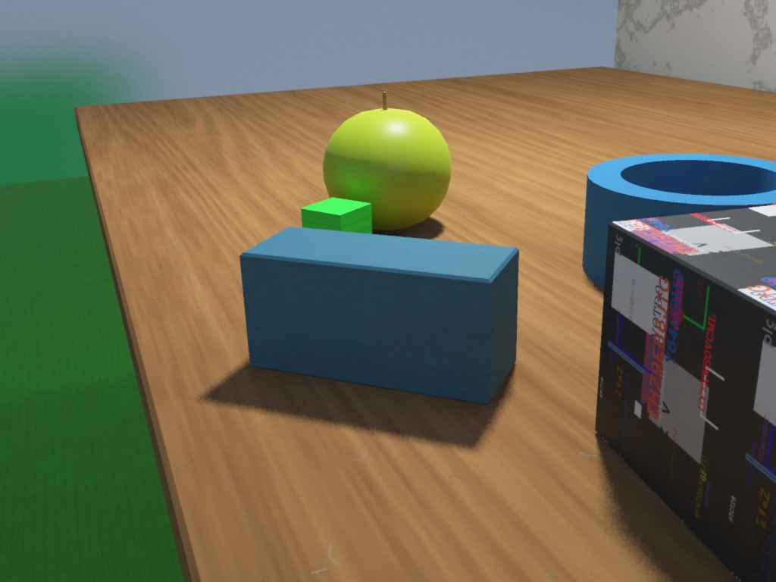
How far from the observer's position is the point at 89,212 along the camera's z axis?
371.5cm

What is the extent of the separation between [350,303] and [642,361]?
0.108 metres

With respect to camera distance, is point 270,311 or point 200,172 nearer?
point 270,311

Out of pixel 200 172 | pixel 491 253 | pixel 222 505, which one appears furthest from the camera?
pixel 200 172

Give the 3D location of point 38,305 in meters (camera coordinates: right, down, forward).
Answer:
(-1.097, 0.046, 2.663)

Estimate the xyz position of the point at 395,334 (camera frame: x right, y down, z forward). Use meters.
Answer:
(0.003, 0.016, 0.305)

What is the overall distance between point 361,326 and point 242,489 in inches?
3.10

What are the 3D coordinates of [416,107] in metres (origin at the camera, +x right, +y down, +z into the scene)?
(0.032, -0.209, 0.964)

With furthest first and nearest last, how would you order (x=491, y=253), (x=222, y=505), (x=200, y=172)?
(x=200, y=172), (x=491, y=253), (x=222, y=505)

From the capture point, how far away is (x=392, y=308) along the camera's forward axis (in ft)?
0.990

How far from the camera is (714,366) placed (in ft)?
0.693

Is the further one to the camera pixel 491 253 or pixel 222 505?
pixel 491 253

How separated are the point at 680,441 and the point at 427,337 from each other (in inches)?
3.88

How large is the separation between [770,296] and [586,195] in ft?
0.761

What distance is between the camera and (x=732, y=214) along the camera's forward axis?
0.260 metres

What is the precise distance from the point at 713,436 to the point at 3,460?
1857 mm

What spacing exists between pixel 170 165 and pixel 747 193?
1.494 ft

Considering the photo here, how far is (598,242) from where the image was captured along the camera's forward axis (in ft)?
1.337

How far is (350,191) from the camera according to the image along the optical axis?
1.565 feet

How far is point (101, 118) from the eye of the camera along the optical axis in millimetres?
953

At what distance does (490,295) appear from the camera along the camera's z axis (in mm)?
286

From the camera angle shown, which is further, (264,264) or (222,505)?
(264,264)

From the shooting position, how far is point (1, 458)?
1.815 m
